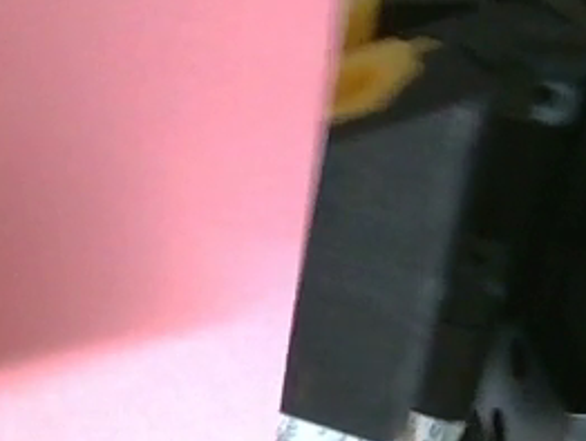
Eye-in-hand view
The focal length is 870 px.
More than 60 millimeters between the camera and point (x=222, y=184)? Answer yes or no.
Yes

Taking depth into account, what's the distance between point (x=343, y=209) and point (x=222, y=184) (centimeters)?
The distance is about 2.1 centimeters.

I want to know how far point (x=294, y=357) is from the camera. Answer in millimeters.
Maybe 127 millimeters.

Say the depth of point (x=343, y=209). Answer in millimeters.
Around 115 millimeters.

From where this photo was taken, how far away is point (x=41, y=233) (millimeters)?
92 millimeters, roughly.

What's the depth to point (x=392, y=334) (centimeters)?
Close to 12.7 centimeters.

